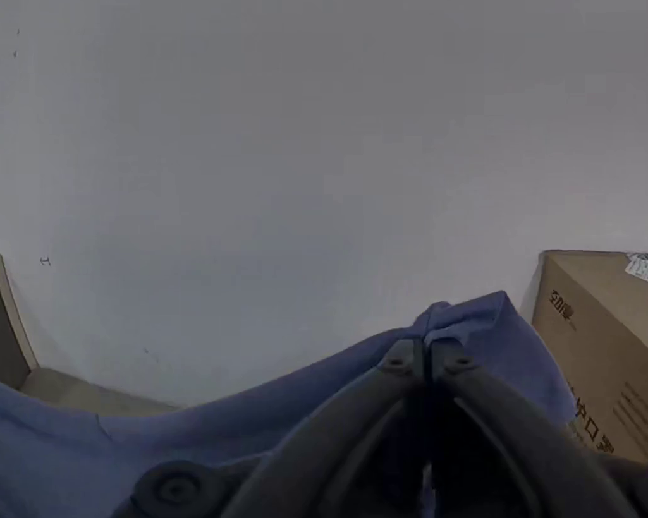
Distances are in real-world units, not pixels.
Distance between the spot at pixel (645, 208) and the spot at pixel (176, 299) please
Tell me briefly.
1090 millimeters or so.

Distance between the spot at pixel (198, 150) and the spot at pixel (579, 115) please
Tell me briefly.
756 millimeters or so.

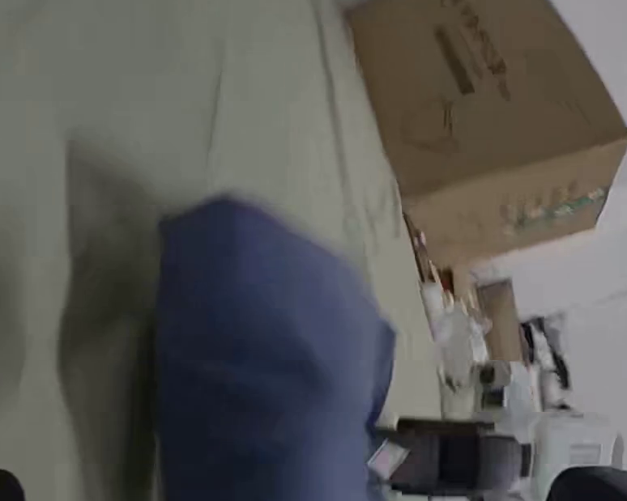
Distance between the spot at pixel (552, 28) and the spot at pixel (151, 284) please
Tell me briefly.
1068 millimeters or so.

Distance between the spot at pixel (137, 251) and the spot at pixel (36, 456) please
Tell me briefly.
75 millimeters or so.

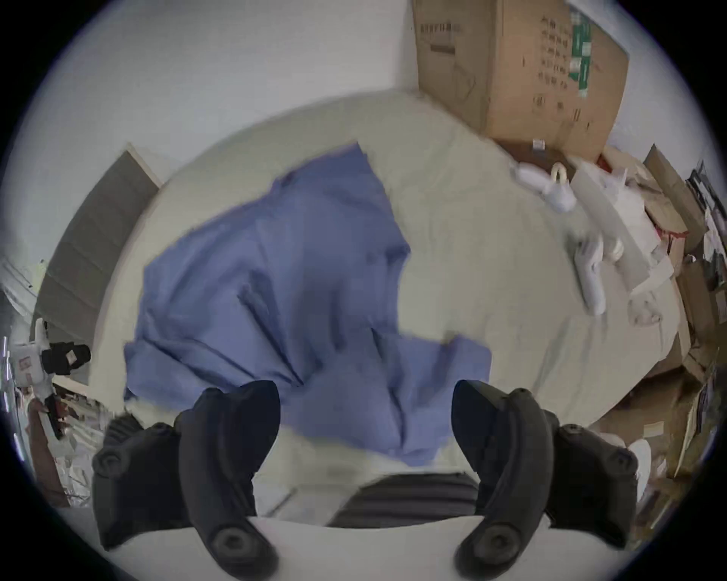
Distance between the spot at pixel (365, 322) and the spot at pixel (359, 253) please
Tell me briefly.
93 millimeters or so.

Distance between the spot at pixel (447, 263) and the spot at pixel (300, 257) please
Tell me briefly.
200 millimeters or so.

